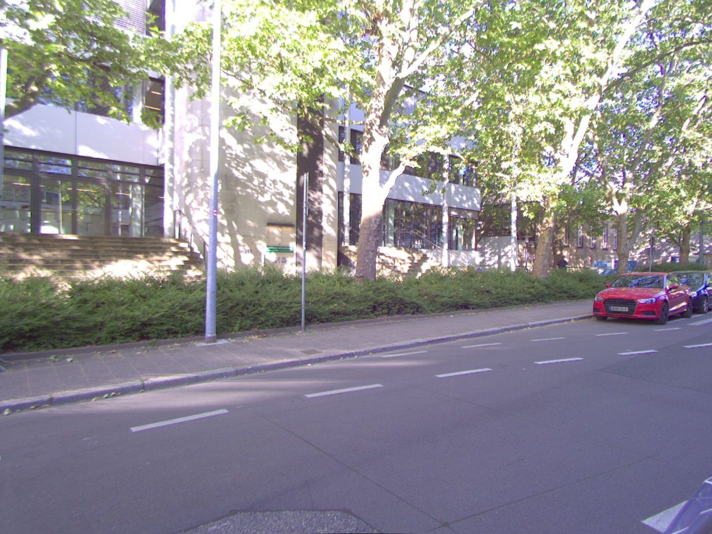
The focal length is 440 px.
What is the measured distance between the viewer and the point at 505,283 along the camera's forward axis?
1525 centimetres

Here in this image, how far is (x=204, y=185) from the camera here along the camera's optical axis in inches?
653

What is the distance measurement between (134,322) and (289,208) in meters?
11.3

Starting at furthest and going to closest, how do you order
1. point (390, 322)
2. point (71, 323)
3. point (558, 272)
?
point (558, 272) > point (390, 322) > point (71, 323)

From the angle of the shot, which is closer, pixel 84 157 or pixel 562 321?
pixel 562 321

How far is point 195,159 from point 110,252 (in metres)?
4.60

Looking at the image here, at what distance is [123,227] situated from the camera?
2272 centimetres

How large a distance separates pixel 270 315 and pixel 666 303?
1072cm

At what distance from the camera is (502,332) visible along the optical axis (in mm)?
10439

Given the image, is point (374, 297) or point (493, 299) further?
point (493, 299)

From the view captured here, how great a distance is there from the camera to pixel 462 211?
33.3m

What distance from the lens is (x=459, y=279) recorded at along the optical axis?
14971 millimetres

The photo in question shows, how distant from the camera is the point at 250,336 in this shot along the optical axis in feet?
28.2

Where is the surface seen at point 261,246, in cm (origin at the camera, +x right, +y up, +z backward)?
(-374, 80, -1765)

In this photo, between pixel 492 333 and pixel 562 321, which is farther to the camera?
pixel 562 321

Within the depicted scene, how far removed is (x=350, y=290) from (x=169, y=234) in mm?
8830

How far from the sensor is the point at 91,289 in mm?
8122

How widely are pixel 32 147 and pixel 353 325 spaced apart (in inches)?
592

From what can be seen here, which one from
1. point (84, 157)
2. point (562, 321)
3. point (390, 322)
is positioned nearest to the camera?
point (390, 322)

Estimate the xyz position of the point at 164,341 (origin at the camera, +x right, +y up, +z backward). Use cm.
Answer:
(-330, -125, -771)

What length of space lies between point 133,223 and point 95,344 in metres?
14.5

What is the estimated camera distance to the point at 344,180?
70.3ft

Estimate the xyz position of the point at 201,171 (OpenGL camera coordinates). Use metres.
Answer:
(-5.78, 3.43, -16.60)
